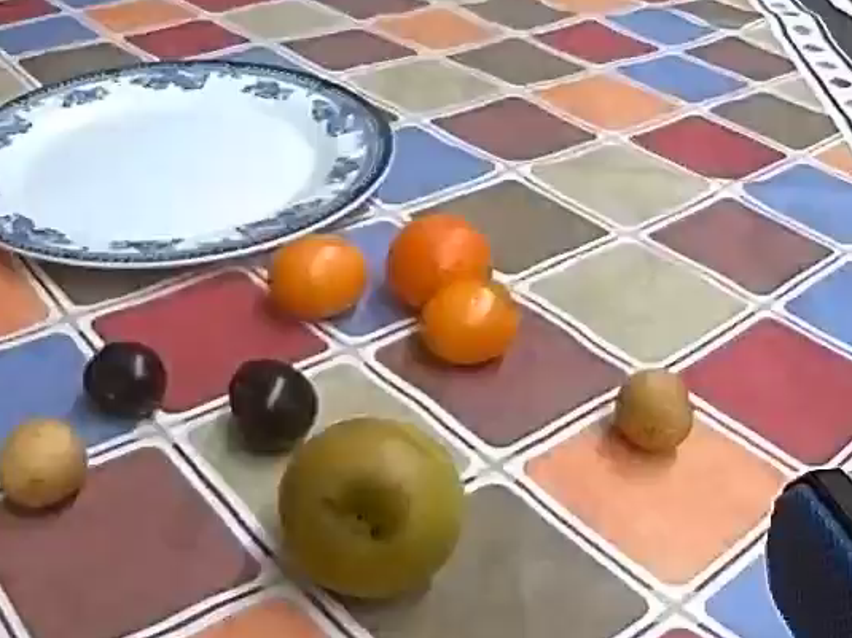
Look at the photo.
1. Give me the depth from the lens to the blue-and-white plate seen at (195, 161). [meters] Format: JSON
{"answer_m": 0.472}
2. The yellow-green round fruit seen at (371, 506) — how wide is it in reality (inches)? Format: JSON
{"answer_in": 1.9}
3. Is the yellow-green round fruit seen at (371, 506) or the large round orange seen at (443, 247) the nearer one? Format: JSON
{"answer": "yellow-green round fruit"}
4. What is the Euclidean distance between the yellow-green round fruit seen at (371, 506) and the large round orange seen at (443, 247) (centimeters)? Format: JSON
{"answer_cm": 13.9}
